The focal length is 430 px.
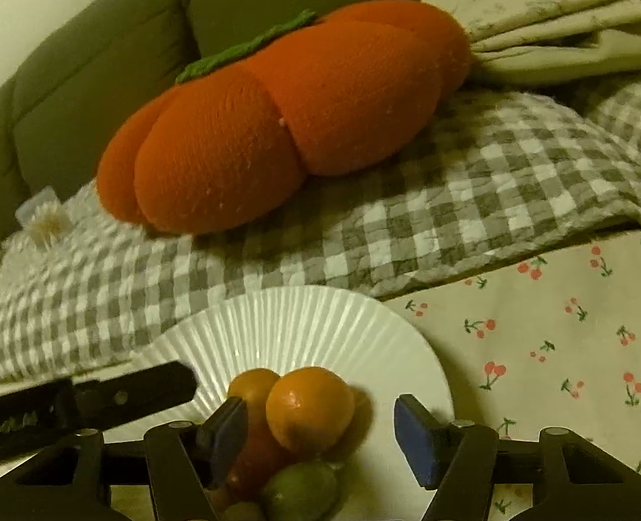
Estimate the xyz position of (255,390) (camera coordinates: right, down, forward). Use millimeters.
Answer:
(-32, 63, 202)

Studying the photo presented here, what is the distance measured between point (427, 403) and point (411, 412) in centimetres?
6.0

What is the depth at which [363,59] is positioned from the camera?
25.4 cm

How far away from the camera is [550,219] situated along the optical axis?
22.9 centimetres

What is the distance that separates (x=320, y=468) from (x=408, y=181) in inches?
7.80

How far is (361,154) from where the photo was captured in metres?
0.270

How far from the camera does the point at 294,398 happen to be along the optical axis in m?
0.176

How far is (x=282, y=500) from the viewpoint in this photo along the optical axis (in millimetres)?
154

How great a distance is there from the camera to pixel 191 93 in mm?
301

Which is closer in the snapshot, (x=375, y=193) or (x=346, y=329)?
(x=346, y=329)

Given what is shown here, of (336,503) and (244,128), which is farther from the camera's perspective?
(244,128)

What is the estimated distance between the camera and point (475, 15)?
38.8 centimetres

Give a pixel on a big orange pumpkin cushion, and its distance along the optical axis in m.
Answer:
[275, 117], 0.260 m

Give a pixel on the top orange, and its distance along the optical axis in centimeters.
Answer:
[310, 408], 17.3 centimeters

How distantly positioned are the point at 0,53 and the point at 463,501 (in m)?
1.449

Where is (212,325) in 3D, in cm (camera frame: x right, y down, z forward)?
(-6.7, 4.0, 26.0)

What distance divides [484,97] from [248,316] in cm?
29.2

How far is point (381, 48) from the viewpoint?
0.256 meters

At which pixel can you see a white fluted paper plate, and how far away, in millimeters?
(310, 324), 237 millimeters

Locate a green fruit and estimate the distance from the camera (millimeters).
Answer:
(301,491), 155 millimeters

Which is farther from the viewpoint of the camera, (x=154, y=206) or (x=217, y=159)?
(x=154, y=206)
